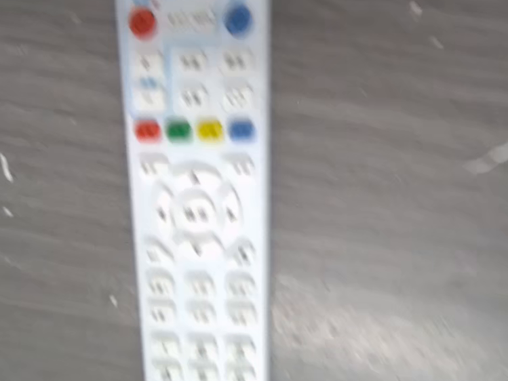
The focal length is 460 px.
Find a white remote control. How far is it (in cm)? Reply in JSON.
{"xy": [191, 22], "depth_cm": 14.3}
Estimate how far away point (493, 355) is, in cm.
18.2
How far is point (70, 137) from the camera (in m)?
0.176
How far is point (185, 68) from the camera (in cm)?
14.6
